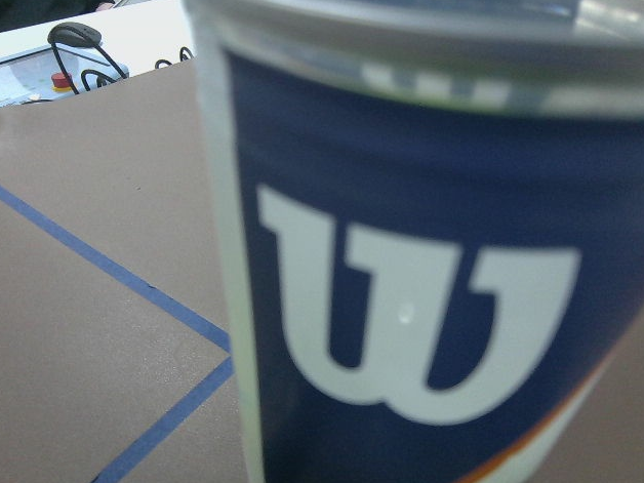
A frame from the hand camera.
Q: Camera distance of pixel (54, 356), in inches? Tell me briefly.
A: The estimated depth of pixel (54, 356) from the camera is 10.4 in.
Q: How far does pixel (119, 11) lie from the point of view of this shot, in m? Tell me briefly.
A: Looking through the camera, pixel (119, 11) is about 1.192 m away.
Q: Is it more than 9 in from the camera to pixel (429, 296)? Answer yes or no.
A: No.
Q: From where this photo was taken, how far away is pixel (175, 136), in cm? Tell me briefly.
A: The distance from the camera to pixel (175, 136) is 47.1 cm.
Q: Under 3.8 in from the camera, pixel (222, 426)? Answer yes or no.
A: No.
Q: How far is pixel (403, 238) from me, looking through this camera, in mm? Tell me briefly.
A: From the lens, pixel (403, 238) is about 137 mm away.
